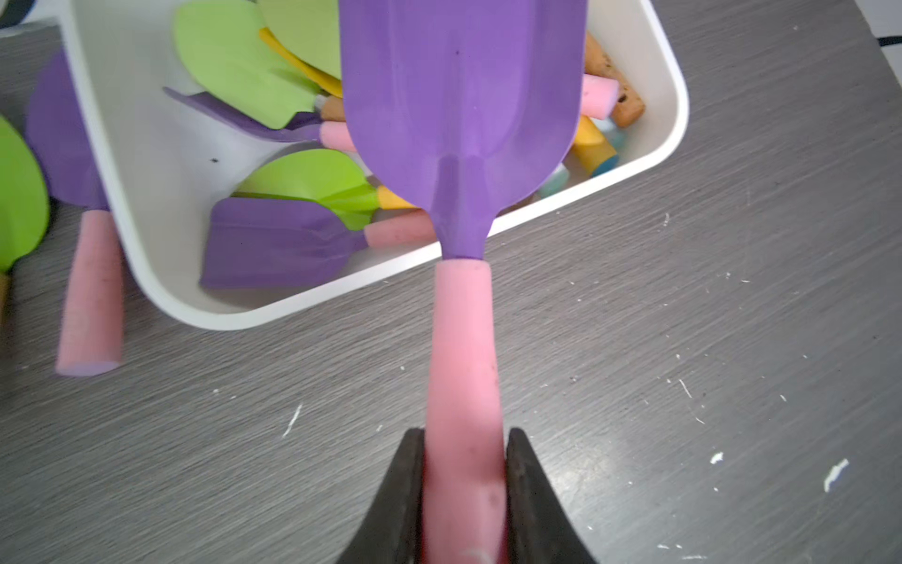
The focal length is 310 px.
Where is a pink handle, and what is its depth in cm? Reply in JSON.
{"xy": [465, 492], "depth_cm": 6.2}
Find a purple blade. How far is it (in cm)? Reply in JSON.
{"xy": [277, 243], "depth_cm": 21.5}
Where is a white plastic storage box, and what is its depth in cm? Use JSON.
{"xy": [174, 161], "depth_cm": 21.0}
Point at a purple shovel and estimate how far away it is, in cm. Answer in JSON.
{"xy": [462, 75], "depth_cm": 10.5}
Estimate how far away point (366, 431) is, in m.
0.229
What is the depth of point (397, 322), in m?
0.242
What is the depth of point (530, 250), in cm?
26.4
